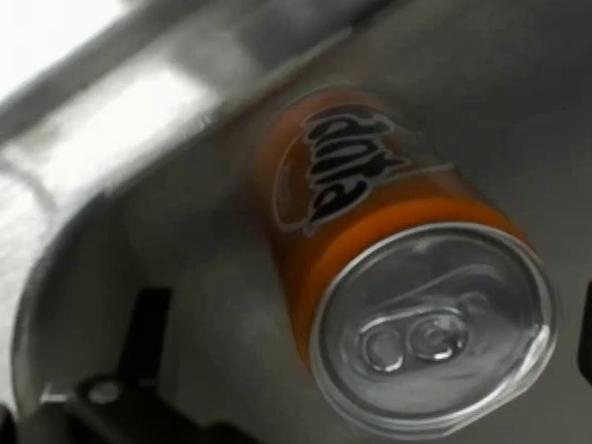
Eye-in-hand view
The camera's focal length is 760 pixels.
Q1. For point (113, 327) and the silver lid at pixel (435, 330), whose distance to the camera is larger?
A1. Point (113, 327).

Q2. Work out how far point (157, 55) is from the camera's viewpoint. [inches] Roughly is fine.
A2. 4 inches.

Q3. What's the as-the-crow-flies distance from the orange Fanta can at pixel (395, 260) to point (172, 50) in inches? Roughly is fine.
A3. 3 inches.

Q4. From the camera's point of view, is point (172, 50) more than 2 inches away? Write 1 for yes and 0 for no.
A4. 1

